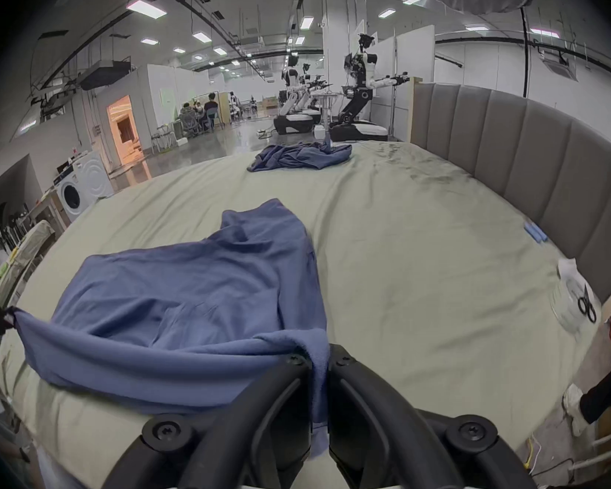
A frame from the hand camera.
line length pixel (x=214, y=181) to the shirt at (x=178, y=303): 50.5 cm
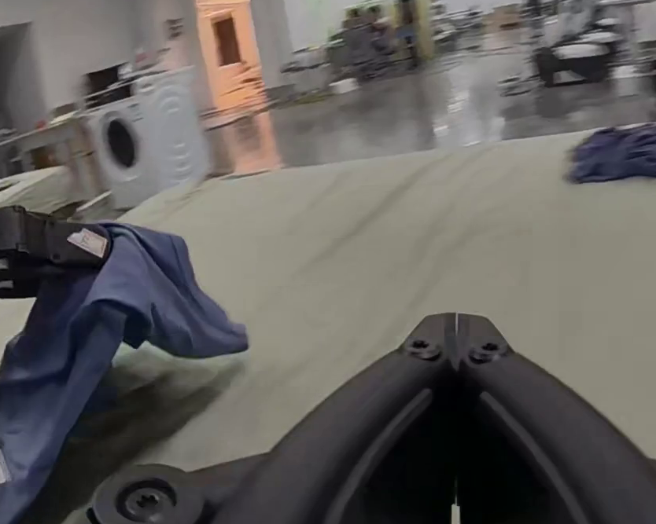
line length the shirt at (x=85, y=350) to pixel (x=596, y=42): 453.9 cm
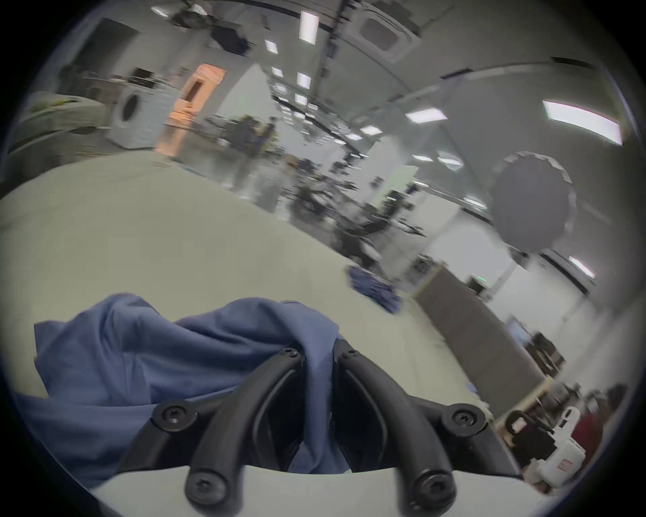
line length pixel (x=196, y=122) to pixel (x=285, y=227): 702.1 cm
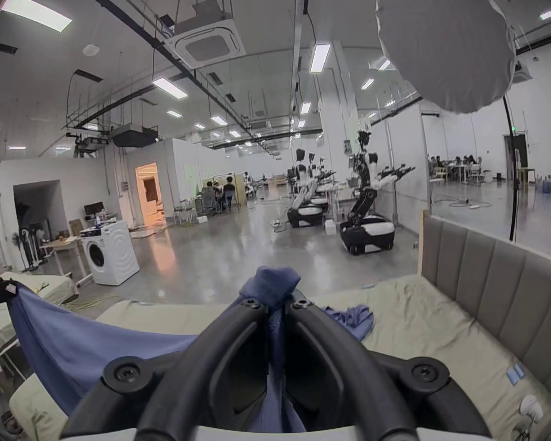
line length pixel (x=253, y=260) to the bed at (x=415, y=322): 244.0 cm
